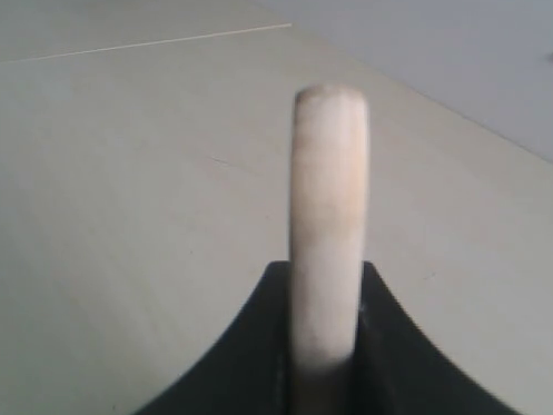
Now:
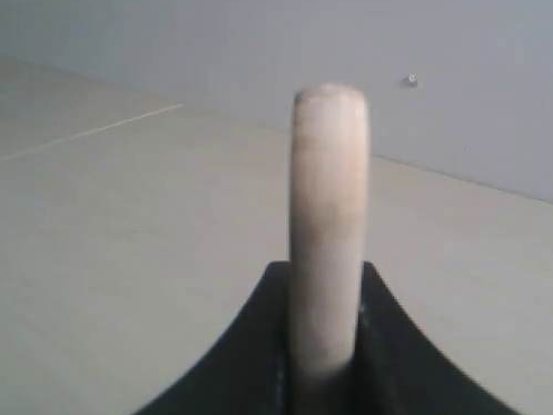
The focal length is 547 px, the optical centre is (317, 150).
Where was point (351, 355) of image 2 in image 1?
moved
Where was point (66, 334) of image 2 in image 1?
[139, 266]
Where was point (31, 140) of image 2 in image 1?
[138, 35]
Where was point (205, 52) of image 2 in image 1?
out of view
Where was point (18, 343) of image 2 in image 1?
[91, 263]
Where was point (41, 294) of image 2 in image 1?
[122, 213]
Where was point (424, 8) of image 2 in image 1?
out of view
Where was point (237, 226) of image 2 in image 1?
hidden
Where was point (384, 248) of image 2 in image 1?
[487, 251]
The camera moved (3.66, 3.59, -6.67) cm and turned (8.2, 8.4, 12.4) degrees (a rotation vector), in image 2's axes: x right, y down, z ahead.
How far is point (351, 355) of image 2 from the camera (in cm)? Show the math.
Same point in image 1: it moved, so can't triangulate
Estimated depth ≈ 8.9 cm
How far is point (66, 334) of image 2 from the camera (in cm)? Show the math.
Same point in image 1: (139, 266)
Lens distortion: small
With the camera's turn undone = (139, 266) rotated by (-8.2, -8.4, -12.4) degrees = (76, 410)
Shift in y = 410 − 334 = 76 px
Pixels from centre = 410 − 150 = 260 px
Depth = (focal length × move down − pixels from centre × move ahead) / shift = (547 × 3.59 − 260 × (-6.67)) / 76 = (1963.73 − (-1734.2)) / 76 = 3697.93 / 76 = 48.7 cm
